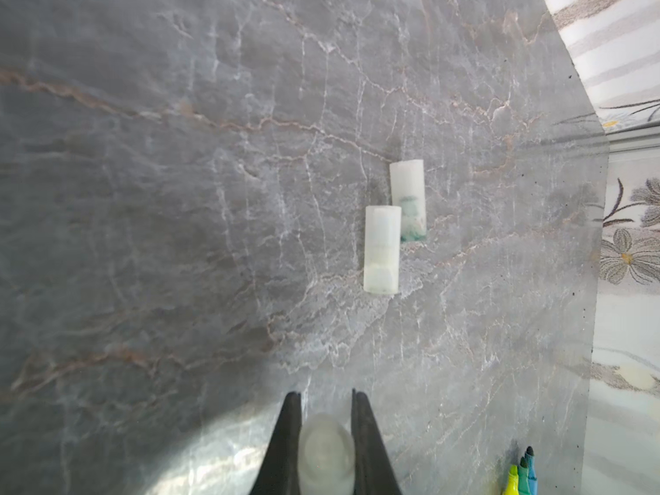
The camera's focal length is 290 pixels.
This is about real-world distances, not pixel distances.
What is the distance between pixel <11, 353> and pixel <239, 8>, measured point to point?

105 mm.

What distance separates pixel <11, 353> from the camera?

64 mm.

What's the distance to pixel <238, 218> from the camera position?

95 mm.

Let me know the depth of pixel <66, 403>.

71 mm.

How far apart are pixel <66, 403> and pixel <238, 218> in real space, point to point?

61 mm.

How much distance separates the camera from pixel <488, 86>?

204 mm.

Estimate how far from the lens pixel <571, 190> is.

367 mm.

